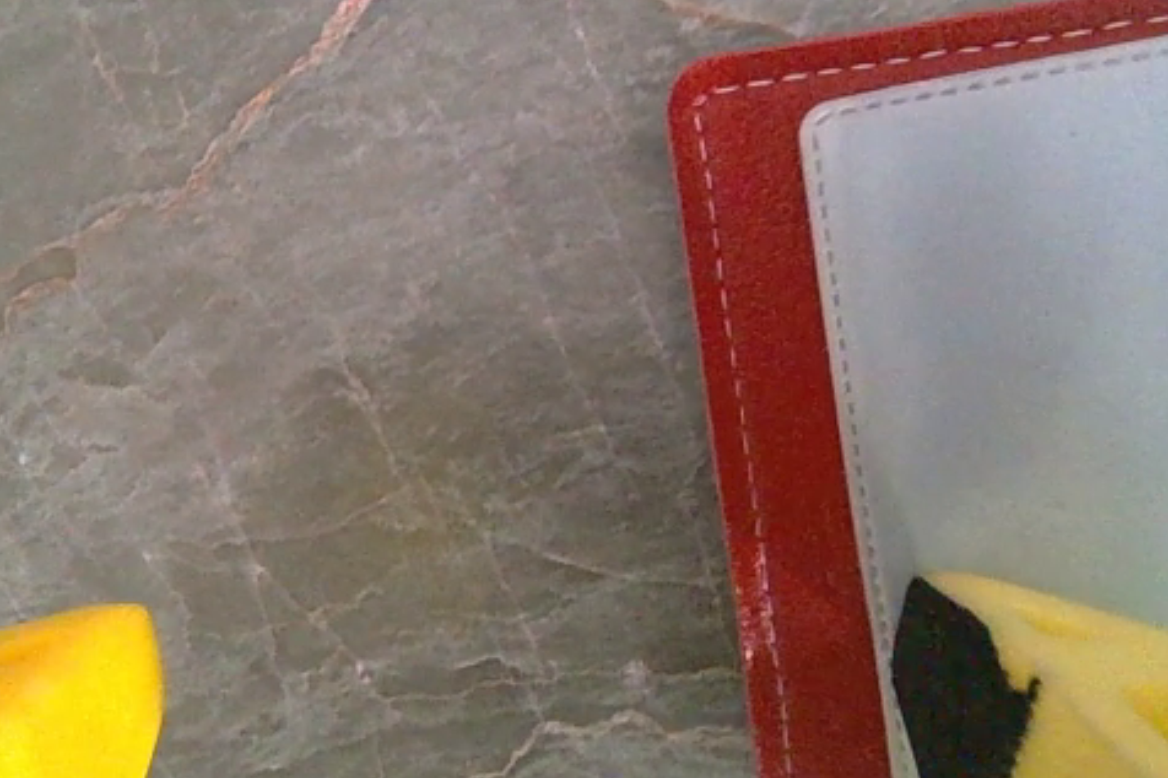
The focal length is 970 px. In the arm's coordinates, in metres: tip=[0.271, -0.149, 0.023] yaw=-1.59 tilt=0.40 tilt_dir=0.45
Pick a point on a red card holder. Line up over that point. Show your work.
Red card holder: at (739, 106)
Going straight down, the gripper lands at: (550, 570)
Gap right in the image ≈ 0.020 m
Gap up in the image ≈ 0.050 m
Image right, in the arm's axes = (cos(yaw), sin(yaw)) = (cos(-1.59), sin(-1.59)) = (-0.019, -1.000)
Image up, in the arm's axes = (-sin(yaw), cos(yaw)) = (1.000, -0.019)
Move = gap right × image right + gap up × image up = 0.020 × (-0.019, -1.000) + 0.050 × (1.000, -0.019) = (0.050, -0.021) m
New position = tip + move = (0.271, -0.149) + (0.050, -0.021) = (0.321, -0.170) m
Length of the move = √(0.050² + (-0.021)²) = 0.054 m
Lined up before the move (within 0.02 m)? 0.054 ≥ 0.02, so no
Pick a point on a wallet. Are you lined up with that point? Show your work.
Wallet: at (1002, 244)
Going straight down, the gripper lands at: (550, 570)
Gap right in the image ≈ 0.044 m
Gap up in the image ≈ 0.036 m
Image right, in the arm's axes = (cos(yaw), sin(yaw)) = (cos(-1.59), sin(-1.59)) = (-0.019, -1.000)
Image up, in the arm's axes = (-sin(yaw), cos(yaw)) = (1.000, -0.019)
Move = gap right × image right + gap up × image up = 0.044 × (-0.019, -1.000) + 0.036 × (1.000, -0.019) = (0.035, -0.045) m
New position = tip + move = (0.271, -0.149) + (0.035, -0.045) = (0.306, -0.194) m
Length of the move = √(0.035² + (-0.045)²) = 0.057 m
Lined up (within 0.02 m)? 0.057 ≥ 0.02, so no
